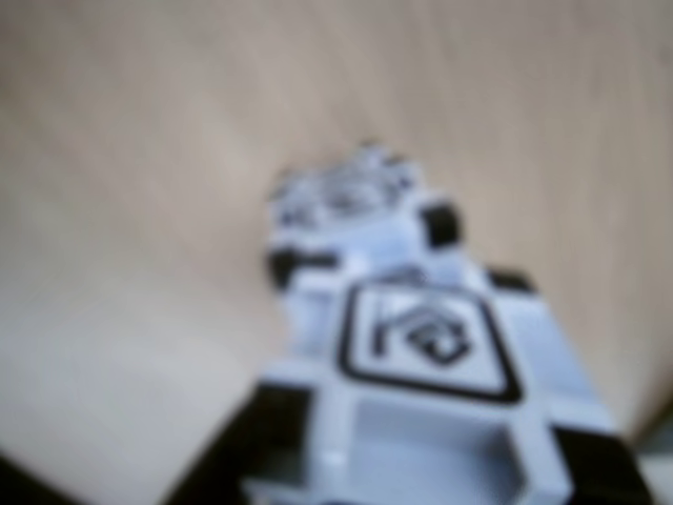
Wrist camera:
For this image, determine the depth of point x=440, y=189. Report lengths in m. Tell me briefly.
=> That's 0.155 m.
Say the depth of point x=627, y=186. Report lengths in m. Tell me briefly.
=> Estimated at 0.150 m.
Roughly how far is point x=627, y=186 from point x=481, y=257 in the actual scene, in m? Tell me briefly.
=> roughly 0.090 m
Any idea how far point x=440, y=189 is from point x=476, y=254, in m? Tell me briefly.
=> The distance is about 0.052 m.
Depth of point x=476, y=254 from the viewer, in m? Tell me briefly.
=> It's about 0.170 m away.
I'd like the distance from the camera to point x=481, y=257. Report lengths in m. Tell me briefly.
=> It's roughly 0.171 m from the lens.
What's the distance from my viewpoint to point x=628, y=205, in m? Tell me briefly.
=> Maybe 0.154 m.
